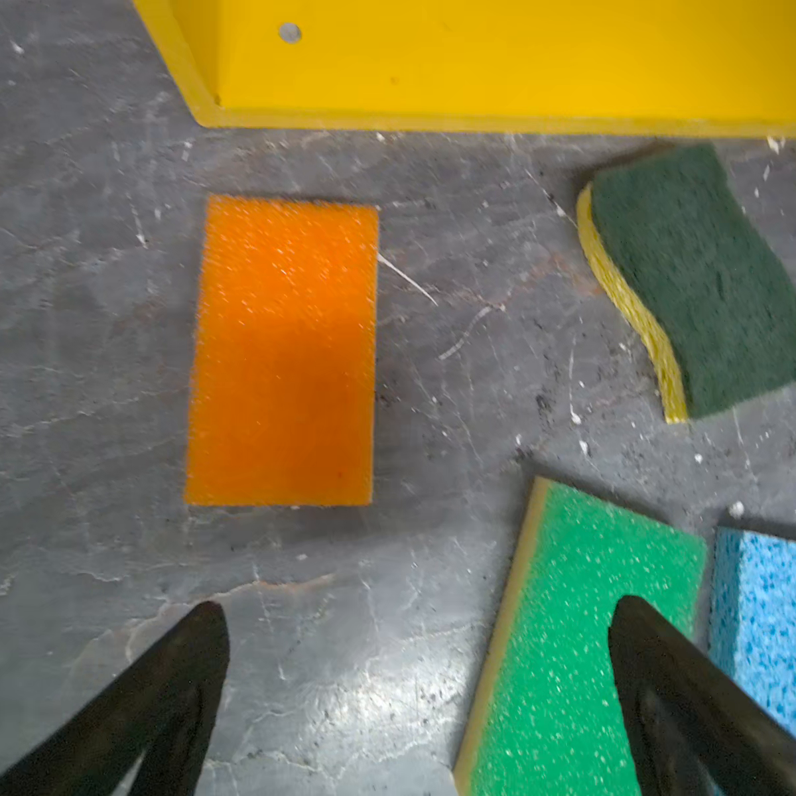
In this image, is the orange sponge narrower than 2 inches? Yes or no? No
How far away does the orange sponge sit from the point where this was shot? Give it in inches. Round it. Digits only. 7
Measure longest side of the orange sponge. Give it in inches. Round it. Digits only. 4
